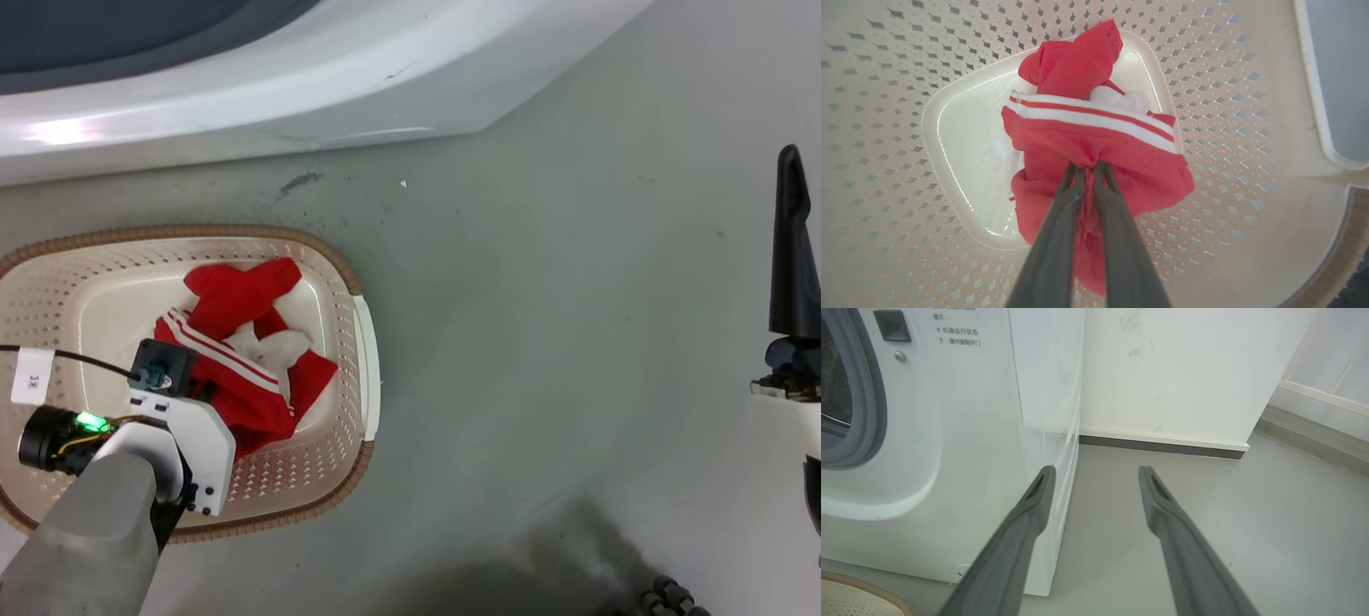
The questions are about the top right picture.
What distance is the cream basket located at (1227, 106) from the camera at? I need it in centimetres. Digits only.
17.2
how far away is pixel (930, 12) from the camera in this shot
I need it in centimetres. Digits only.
12.0
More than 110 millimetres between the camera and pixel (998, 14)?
yes
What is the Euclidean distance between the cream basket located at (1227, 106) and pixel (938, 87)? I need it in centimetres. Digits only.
25.7
